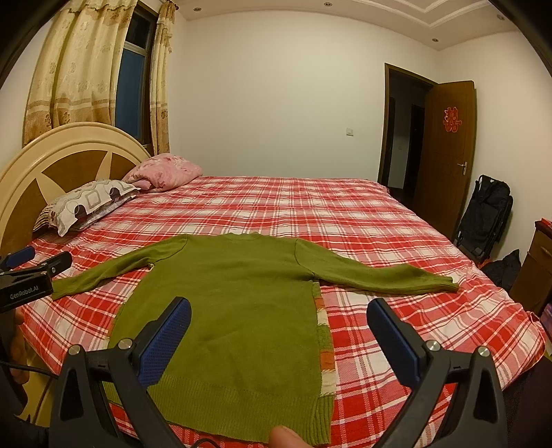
In this picture, how far from the camera is the spot at (247, 352) (meters)?
0.28
Camera distance of the spot at (198, 173) (meters)?
1.46
Looking from the camera, how much further away is the spot at (301, 108) than the spot at (160, 244) (meters)?
1.31
Who's closer to the camera, the spot at (147, 148) or the spot at (337, 77)?
spot at (147, 148)
If I'm looking through this camera, how far away is the spot at (289, 149) (meters)?
2.04
what's the real distance the spot at (301, 108) to the spot at (147, 148)
Measure in meters.
1.53
